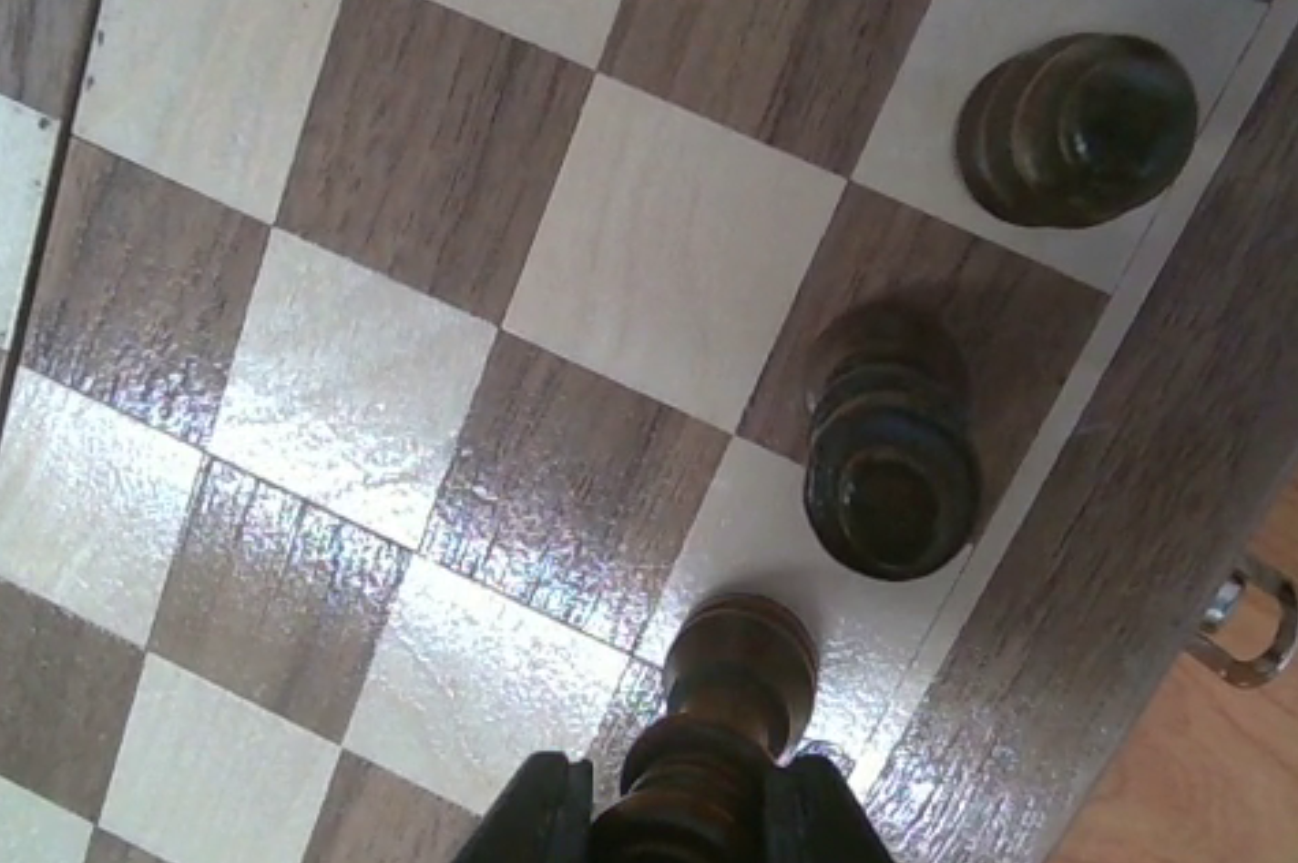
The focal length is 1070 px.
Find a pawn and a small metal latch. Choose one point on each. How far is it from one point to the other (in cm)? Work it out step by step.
Pawn: at (1080, 126), depth ≈ 7.0 cm
Small metal latch: at (1255, 574), depth ≈ 12.6 cm
Offset across the image ≈ 5.6 cm
Depth offset = 12.6 - 7.0 = 5.6 cm
Straight-line distance = √(offset across the image² + depth offset²) = √(5.6² + 5.6²) = 7.9 cm
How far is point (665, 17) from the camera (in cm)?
11.3
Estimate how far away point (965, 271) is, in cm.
11.3
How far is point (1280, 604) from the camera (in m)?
0.123
